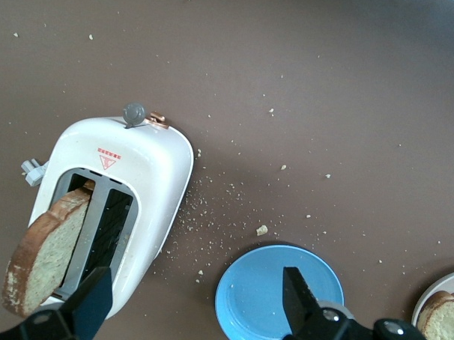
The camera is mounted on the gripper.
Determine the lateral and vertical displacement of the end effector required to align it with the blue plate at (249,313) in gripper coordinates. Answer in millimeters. 64 millimeters right, 211 millimeters down
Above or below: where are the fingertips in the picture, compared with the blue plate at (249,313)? above
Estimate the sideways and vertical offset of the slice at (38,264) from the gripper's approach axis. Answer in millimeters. 141 millimeters left, 31 millimeters down
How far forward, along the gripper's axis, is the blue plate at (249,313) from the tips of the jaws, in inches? 11.5 inches
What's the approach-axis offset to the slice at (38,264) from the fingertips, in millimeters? 77 millimeters
